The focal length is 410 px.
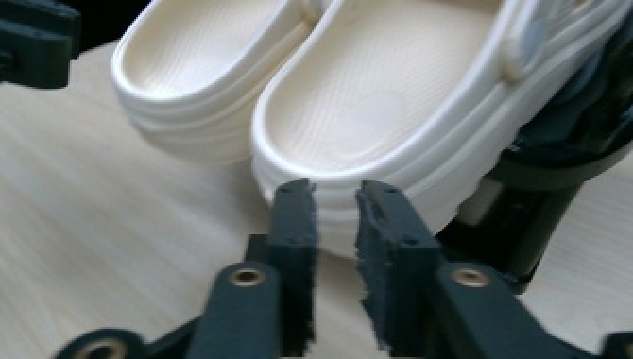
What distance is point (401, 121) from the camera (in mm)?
181

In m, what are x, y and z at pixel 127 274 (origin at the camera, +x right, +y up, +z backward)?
(-0.121, -0.061, -0.257)

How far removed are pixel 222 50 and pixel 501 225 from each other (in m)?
0.199

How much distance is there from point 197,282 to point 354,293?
99mm

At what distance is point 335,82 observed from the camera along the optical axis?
0.196 meters

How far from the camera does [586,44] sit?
18.1cm

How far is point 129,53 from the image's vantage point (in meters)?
0.195

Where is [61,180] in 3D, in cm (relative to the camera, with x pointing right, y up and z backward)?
(-20.7, -0.1, -32.3)

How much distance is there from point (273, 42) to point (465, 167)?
4.07 inches

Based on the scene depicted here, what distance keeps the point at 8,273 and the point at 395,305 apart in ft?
0.910

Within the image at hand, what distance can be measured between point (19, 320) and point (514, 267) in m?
0.294

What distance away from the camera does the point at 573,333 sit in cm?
23.9

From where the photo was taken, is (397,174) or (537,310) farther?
(537,310)

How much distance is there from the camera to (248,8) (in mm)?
232

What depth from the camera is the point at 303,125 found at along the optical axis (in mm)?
186

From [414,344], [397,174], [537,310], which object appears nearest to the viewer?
[414,344]

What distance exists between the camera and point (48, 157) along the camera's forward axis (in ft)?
1.129

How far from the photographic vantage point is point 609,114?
18.2 centimetres

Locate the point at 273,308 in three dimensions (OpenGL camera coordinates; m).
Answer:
(-0.007, -0.021, -0.065)

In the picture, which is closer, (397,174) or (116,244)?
(397,174)

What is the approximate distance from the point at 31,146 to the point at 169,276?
21.0 centimetres

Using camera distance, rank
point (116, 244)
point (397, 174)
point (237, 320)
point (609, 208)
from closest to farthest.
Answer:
point (237, 320) → point (397, 174) → point (116, 244) → point (609, 208)

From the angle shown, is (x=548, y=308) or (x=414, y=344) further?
(x=548, y=308)
